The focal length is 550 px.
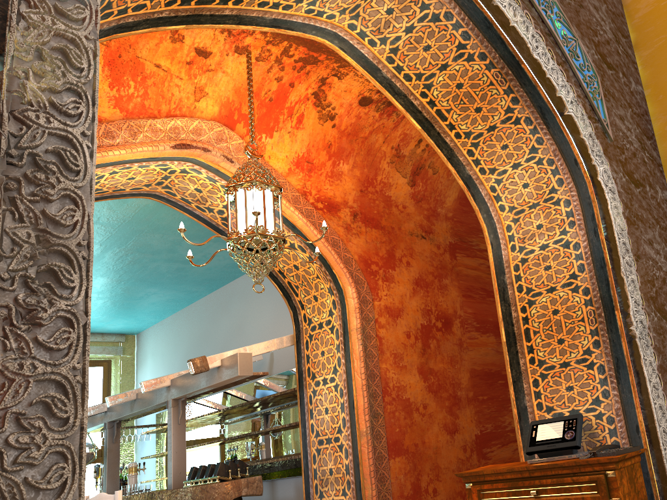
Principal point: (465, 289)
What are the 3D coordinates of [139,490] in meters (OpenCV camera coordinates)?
(-4.49, 2.79, 7.69)

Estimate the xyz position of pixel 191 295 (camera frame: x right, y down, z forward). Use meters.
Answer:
(-4.89, 0.10, 9.85)

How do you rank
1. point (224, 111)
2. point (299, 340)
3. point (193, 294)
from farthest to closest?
point (193, 294) > point (299, 340) > point (224, 111)

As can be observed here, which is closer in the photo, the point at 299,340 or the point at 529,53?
the point at 529,53

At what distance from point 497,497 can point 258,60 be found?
4.67m

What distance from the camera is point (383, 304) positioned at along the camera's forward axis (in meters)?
6.86

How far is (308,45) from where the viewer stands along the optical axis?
5.43 metres

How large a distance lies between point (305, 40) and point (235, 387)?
584cm

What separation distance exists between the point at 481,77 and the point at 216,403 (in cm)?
738

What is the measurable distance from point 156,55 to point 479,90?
2953 mm

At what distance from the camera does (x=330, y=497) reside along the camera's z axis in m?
6.30

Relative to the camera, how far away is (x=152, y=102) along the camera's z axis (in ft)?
16.6

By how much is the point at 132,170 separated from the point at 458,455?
492cm

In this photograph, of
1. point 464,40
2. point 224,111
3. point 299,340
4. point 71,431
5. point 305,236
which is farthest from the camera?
point 299,340

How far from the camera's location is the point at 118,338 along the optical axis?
37.9 feet

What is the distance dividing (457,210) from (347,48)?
13.9 feet

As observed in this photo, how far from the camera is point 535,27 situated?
4.55 metres

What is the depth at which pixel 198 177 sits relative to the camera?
19.0 feet

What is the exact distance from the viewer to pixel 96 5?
1678 mm

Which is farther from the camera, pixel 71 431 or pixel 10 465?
pixel 71 431

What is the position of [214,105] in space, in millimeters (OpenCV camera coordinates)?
(-2515, -1809, 5454)

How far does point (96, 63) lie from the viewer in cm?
163

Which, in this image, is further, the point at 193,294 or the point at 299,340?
the point at 193,294
